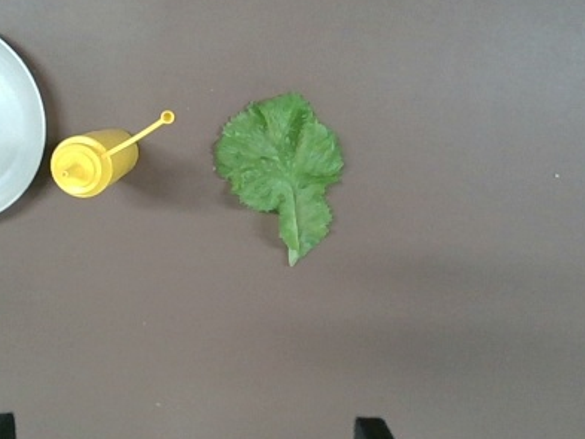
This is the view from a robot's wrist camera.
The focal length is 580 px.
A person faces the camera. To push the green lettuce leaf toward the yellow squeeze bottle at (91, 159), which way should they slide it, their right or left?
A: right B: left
A
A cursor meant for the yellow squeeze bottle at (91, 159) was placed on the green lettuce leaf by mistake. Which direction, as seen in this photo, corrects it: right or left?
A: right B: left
B
